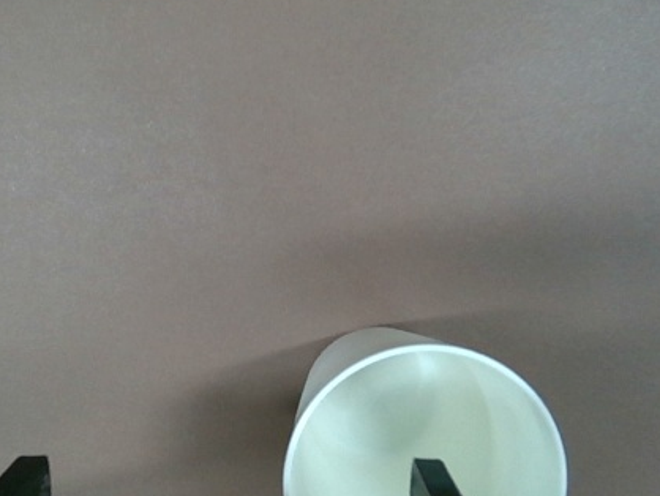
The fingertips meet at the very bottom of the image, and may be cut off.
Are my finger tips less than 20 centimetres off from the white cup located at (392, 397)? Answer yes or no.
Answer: Yes.
